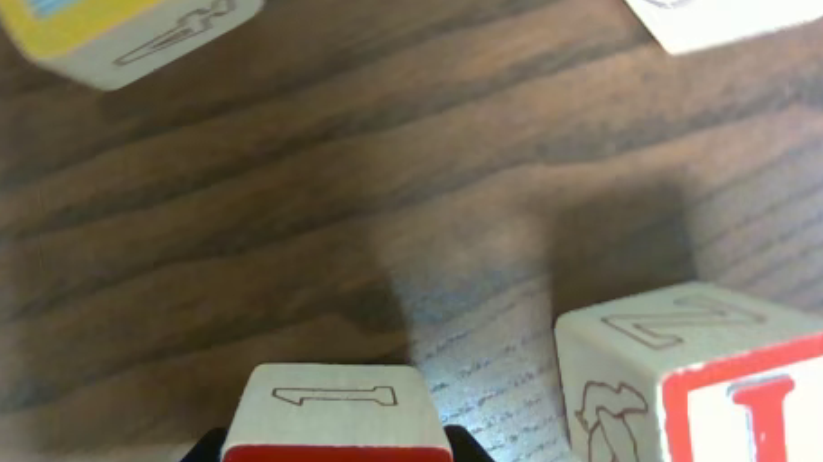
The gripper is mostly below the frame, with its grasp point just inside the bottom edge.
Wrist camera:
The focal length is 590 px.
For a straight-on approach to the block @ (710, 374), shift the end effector 5.2 cm to the right and 2.2 cm up.
